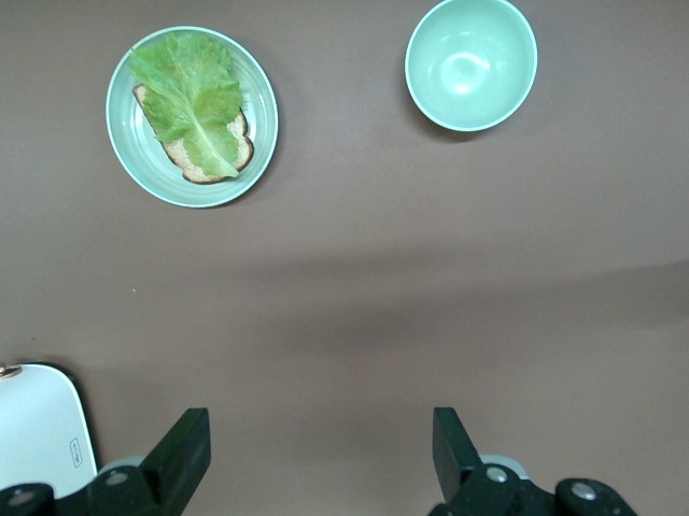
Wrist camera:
Query: Along the viewing direction, how far away is the point at [545, 448]?
Result: 0.567 metres
Query: What's the camera depth reading for the point at [587, 310]?
Result: 0.528 metres
Query: How far does the camera sit from the point at [603, 287]?
Result: 0.521 metres
Query: depth from camera for the point at [50, 477]
Result: 0.495 metres
Query: Next: the point at [481, 23] or the point at [626, 362], which is closer to the camera?
Result: The point at [481, 23]
Query: Depth of the point at [48, 456] from the viewer?
Result: 0.498 metres
